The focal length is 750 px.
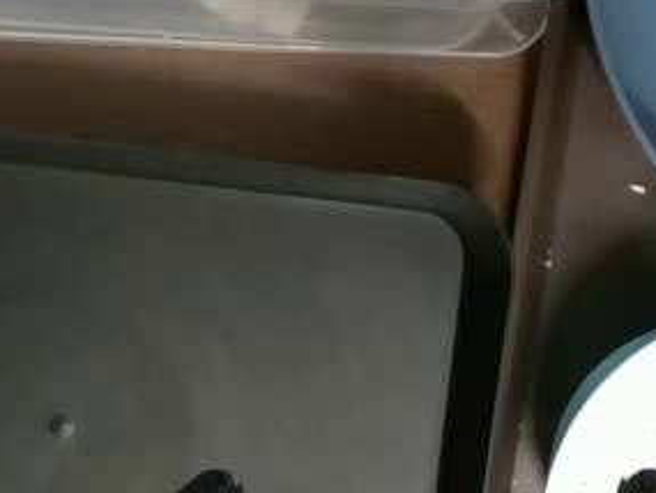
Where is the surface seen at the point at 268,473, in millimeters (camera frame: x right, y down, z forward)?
(-19, 74, 250)

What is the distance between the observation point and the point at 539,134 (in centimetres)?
23.4

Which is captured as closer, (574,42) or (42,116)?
(574,42)

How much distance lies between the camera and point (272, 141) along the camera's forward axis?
0.25 meters

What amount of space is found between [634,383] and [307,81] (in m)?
0.14

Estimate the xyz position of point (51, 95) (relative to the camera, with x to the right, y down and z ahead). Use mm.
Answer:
(-87, -48, 252)

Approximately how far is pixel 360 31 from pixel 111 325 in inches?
4.84

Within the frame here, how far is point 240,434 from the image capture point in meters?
0.25

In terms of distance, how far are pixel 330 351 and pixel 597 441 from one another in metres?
0.09

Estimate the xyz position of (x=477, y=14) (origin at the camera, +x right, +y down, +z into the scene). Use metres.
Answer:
(0.047, -0.072, 0.229)

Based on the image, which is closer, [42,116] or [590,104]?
[590,104]

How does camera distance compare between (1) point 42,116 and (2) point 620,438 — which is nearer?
(2) point 620,438

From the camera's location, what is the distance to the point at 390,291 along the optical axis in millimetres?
242

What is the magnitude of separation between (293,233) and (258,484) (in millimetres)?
83

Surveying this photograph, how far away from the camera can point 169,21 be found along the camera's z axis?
9.44 inches

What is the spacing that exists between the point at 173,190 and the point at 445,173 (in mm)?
87

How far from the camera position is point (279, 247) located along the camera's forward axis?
9.63 inches

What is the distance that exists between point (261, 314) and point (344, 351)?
2.9cm

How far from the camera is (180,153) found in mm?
243

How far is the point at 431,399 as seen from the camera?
0.798ft

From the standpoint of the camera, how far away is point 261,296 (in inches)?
9.69
